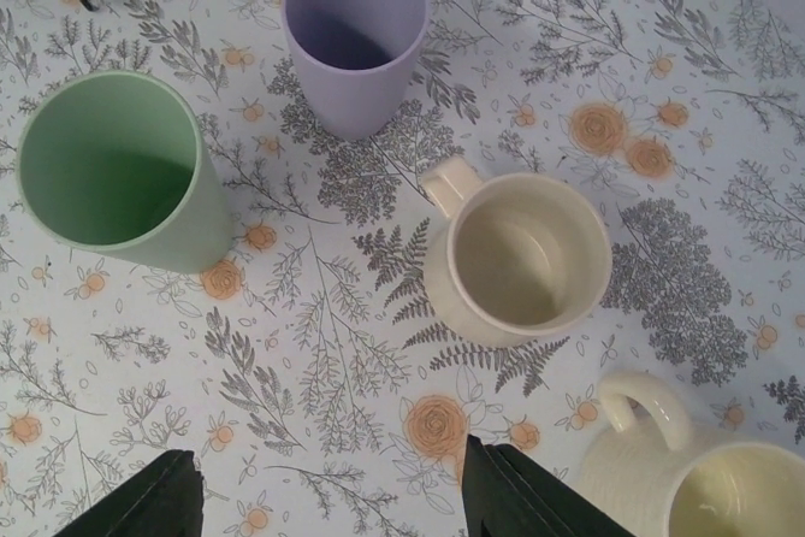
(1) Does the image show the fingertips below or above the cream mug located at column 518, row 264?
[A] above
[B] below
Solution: [B] below
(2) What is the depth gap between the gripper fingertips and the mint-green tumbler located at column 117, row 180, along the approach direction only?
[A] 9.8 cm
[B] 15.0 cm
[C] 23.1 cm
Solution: [C] 23.1 cm
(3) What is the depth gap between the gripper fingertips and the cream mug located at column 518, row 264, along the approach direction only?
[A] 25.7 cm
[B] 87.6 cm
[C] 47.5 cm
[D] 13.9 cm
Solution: [A] 25.7 cm
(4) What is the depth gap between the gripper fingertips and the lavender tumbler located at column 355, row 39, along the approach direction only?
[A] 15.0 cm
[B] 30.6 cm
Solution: [B] 30.6 cm
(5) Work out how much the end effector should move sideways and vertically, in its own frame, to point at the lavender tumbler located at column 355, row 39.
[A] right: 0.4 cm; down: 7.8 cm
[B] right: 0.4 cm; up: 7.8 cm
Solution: [B] right: 0.4 cm; up: 7.8 cm
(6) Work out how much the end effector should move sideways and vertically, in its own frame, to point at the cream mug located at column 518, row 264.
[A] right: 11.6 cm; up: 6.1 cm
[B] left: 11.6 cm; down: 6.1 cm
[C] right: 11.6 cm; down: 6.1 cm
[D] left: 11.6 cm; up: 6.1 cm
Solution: [C] right: 11.6 cm; down: 6.1 cm
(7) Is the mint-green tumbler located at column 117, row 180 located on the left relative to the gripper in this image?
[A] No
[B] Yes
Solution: [B] Yes
